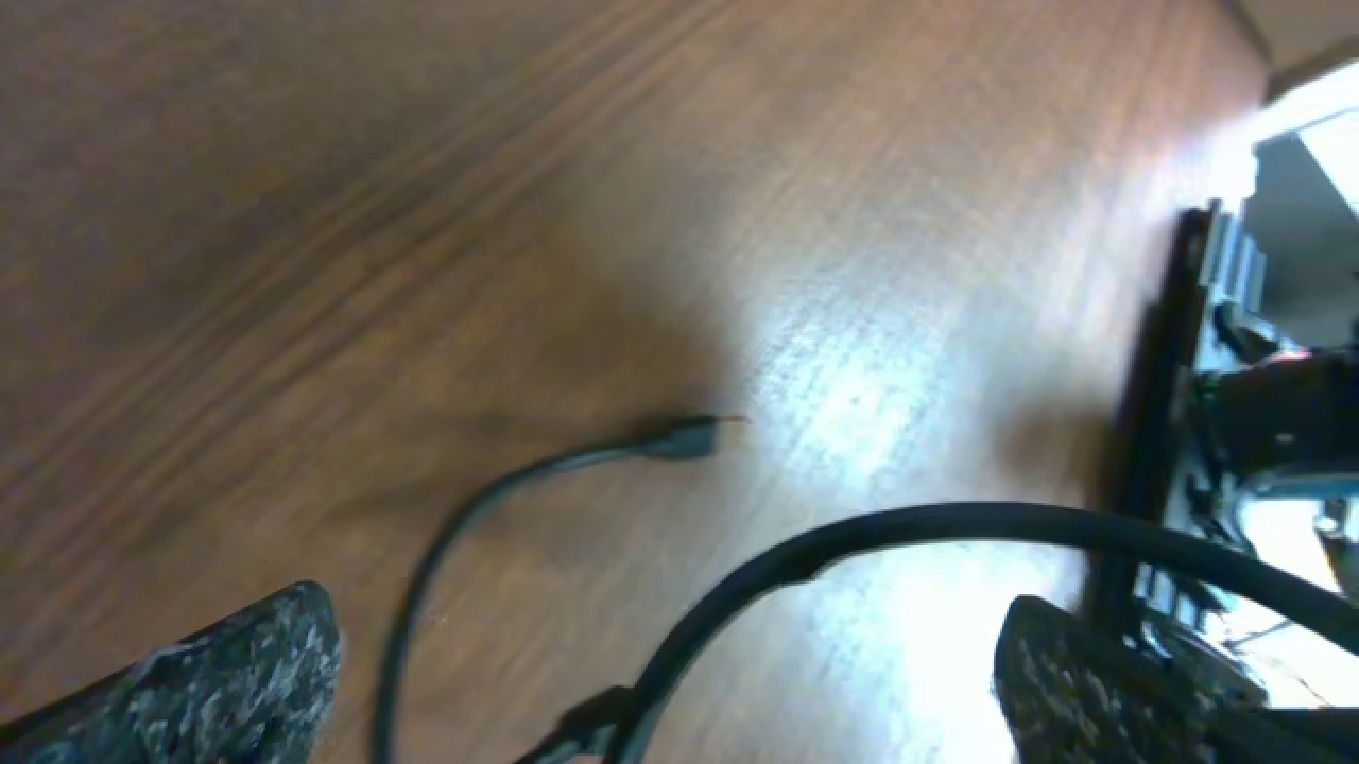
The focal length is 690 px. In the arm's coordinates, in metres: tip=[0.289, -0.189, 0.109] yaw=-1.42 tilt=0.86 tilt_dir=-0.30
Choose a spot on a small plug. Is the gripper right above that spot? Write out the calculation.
Small plug: pixel (684, 440)
Going straight down, the gripper lands at: (485, 608)
Offset right in the image ≈ 0.066 m
Offset up in the image ≈ 0.058 m
Image right, in the arm's axes = (cos(yaw), sin(yaw)) = (cos(-1.42), sin(-1.42)) = (0.150, -0.989)
Image up, in the arm's axes = (-sin(yaw), cos(yaw)) = (0.989, 0.150)
Move = offset right × image right + offset up × image up = 0.066 × (0.150, -0.989) + 0.058 × (0.989, 0.150) = (0.067, -0.057) m
Goal = tip + move = (0.289, -0.189) + (0.067, -0.057) = (0.356, -0.246) m
Length of the move = √(0.067² + (-0.057)²) = 0.088 m
Lined up (within 0.02 m)? 0.088 ≥ 0.02, so no
